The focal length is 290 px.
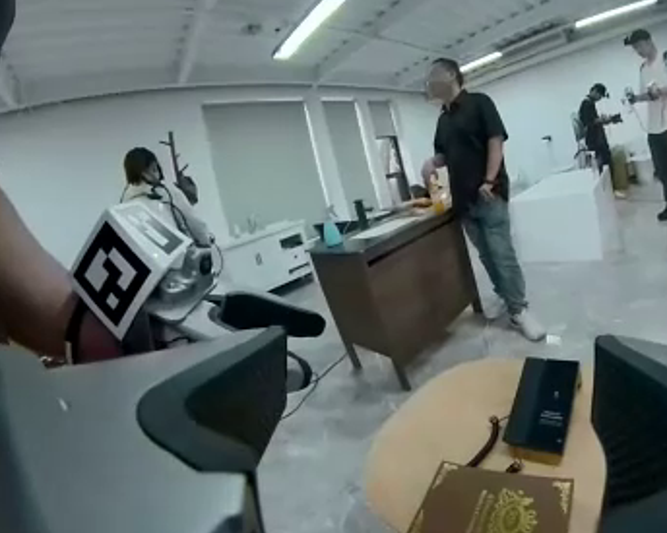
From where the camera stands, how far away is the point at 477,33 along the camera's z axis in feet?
9.958

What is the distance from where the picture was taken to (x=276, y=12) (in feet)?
7.524

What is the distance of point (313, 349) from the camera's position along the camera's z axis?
222.6cm

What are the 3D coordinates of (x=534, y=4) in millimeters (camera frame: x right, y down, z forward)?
(2354, -3357, 2164)

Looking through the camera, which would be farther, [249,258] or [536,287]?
[249,258]

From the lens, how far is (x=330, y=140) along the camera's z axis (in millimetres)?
4440

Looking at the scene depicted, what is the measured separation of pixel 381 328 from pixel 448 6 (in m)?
3.537

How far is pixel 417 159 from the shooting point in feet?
16.412

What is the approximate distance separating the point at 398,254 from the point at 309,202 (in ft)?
10.655

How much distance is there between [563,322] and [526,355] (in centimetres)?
32.9

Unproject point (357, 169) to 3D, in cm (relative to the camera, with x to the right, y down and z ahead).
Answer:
(35.5, -161.0, 479.0)

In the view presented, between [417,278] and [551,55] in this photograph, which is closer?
[417,278]

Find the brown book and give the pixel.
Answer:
(497,524)

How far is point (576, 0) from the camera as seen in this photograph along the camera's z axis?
1.753 m

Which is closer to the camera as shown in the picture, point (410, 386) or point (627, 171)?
point (410, 386)

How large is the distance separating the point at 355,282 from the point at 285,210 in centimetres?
306.9

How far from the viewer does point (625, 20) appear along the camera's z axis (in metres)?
1.789

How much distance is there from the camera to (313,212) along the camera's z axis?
446.2cm
